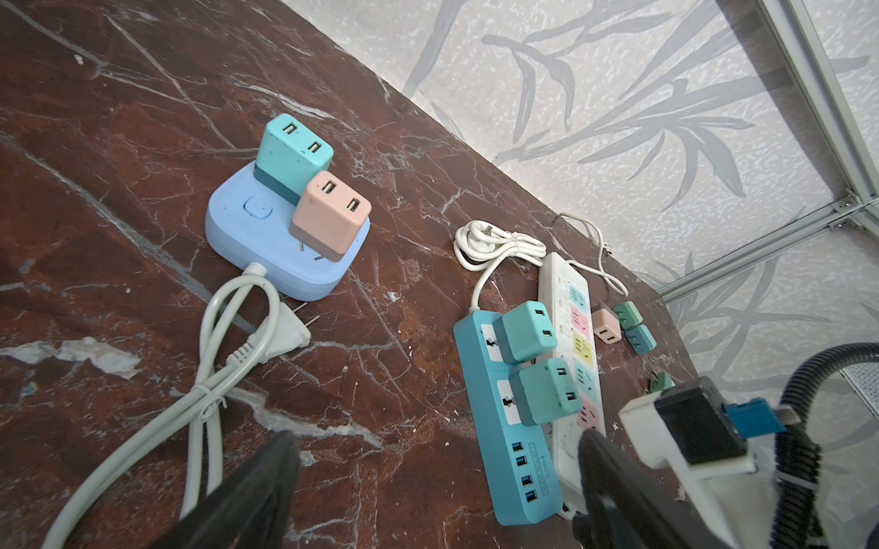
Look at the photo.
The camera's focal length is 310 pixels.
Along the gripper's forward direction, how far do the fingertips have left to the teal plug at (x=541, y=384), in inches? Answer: 4.9in
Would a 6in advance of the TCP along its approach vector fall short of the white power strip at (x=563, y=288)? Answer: yes
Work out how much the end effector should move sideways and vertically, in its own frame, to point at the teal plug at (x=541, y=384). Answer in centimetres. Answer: 8.6cm to the right, 10.0cm down
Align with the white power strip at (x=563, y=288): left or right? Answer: right
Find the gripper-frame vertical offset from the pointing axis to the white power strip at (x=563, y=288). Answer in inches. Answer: 4.9in down
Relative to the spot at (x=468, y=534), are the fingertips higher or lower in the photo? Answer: higher
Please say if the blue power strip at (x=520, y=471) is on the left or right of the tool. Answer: right
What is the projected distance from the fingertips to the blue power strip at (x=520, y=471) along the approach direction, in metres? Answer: 0.086m
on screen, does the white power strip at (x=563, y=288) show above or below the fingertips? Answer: above
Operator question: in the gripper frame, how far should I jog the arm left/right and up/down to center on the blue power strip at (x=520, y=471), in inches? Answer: 2.6in to the right, 5.8in down
